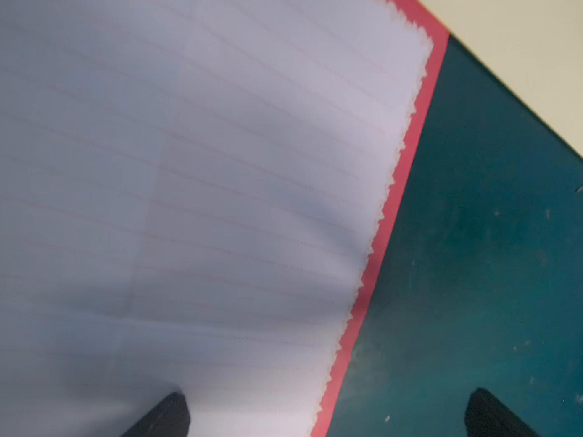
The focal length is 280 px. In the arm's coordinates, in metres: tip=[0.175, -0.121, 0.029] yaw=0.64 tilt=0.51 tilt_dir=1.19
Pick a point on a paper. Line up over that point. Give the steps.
Paper: pixel (170, 113)
Going straight down, the gripper lands at: (306, 358)
Offset right in the picture ≈ -0.039 m
Offset up in the picture ≈ 0.083 m
Picture right, in the arm's axes = (cos(yaw), sin(yaw)) = (cos(0.64), sin(0.64)) = (0.802, 0.597)
Picture up, in the arm's axes = (-sin(yaw), cos(yaw)) = (-0.597, 0.802)
Move = offset right * picture right + offset up * picture up = -0.039 * (0.802, 0.597) + 0.083 * (-0.597, 0.802) = (-0.081, 0.043) m
Goal = tip + move = (0.175, -0.121) + (-0.081, 0.043) = (0.094, -0.078) m
Length of the move = sqrt((-0.081)^2 + 0.043^2) = 0.092 m
Lined up before moving (within 0.02 m)? 0.092 >= 0.02, so no
